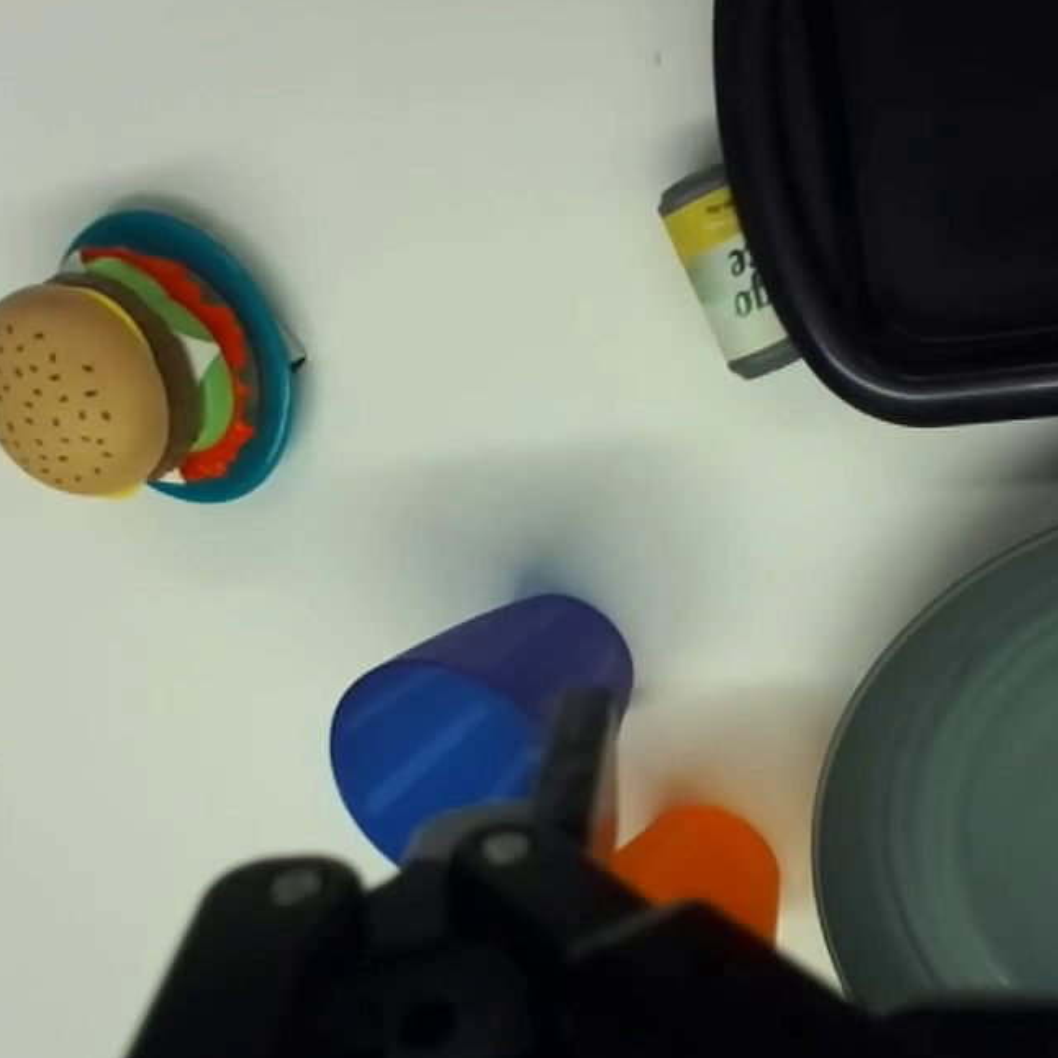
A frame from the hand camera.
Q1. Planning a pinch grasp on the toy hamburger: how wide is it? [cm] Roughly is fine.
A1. 9 cm

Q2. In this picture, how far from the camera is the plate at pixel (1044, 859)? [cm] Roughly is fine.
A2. 37 cm

